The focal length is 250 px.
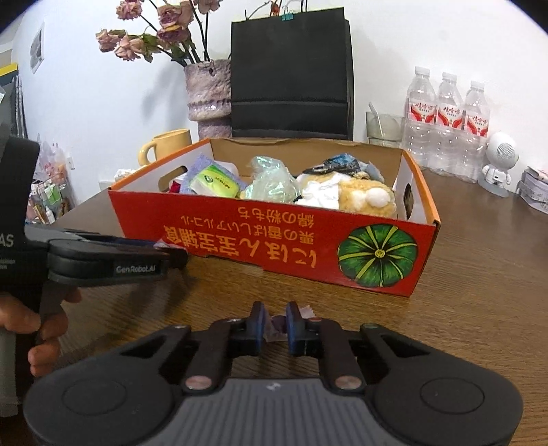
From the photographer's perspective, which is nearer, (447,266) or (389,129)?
(447,266)

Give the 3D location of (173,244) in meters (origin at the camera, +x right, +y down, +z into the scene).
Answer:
(-0.107, -0.003, 0.255)

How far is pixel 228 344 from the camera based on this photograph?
0.08m

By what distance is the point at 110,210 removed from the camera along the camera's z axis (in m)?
0.38

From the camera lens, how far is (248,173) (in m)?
0.43

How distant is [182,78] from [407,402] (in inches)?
34.13

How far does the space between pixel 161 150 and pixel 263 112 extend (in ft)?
0.82

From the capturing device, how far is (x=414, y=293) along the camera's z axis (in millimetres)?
195

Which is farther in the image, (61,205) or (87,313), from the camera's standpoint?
(61,205)

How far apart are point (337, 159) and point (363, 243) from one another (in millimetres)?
159

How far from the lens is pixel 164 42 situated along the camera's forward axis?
431 mm

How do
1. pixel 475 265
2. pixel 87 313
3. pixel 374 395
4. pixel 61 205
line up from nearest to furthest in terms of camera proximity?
1. pixel 374 395
2. pixel 87 313
3. pixel 475 265
4. pixel 61 205

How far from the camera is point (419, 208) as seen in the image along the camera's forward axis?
0.654 ft

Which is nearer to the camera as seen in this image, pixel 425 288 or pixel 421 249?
pixel 421 249

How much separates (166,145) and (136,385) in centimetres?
57.7

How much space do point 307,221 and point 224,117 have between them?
1.629 feet

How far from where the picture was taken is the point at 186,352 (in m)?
0.08

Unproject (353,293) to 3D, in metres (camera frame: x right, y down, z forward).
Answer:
(0.064, 0.038, 0.201)

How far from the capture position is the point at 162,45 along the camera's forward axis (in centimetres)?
43.4

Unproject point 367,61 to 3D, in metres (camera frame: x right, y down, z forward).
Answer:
(0.204, -0.411, 0.426)

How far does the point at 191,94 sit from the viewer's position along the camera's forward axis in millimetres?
509

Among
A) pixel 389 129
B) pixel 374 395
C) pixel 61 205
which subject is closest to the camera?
pixel 374 395

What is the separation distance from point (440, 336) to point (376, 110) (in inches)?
20.08
